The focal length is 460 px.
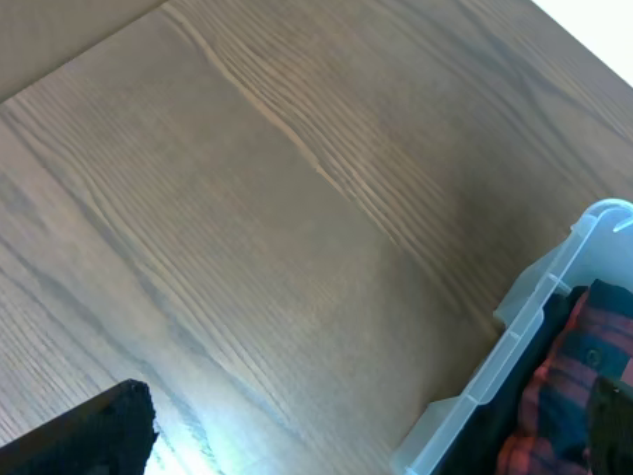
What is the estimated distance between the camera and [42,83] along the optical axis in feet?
1.560

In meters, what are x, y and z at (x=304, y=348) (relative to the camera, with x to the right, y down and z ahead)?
(-0.010, 0.099, 0.409)

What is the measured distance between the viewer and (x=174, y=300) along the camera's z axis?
419 millimetres

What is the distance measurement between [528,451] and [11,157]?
1.672ft

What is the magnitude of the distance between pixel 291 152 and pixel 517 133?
246 millimetres

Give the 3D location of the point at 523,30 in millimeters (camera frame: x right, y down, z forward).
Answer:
(246, -247, 519)

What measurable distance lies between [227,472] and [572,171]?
448 millimetres

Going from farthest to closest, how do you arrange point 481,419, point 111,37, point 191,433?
point 111,37, point 191,433, point 481,419

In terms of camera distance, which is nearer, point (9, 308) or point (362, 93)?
point (9, 308)

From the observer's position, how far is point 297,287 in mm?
424

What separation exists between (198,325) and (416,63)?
0.358 meters

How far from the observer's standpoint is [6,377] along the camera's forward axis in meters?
0.398

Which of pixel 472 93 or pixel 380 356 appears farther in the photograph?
pixel 472 93

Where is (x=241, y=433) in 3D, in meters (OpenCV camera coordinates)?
(-0.062, 0.166, 0.389)

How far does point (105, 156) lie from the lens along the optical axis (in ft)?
1.496

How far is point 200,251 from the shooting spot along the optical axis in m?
0.431

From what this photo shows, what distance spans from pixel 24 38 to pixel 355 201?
376 millimetres

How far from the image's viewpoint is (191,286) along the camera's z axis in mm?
422

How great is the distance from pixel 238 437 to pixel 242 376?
0.164ft

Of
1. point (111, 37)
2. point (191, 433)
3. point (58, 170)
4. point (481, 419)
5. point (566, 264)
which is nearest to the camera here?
point (566, 264)

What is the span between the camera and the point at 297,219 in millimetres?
443

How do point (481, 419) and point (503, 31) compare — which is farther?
point (503, 31)

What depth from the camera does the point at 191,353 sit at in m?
0.406
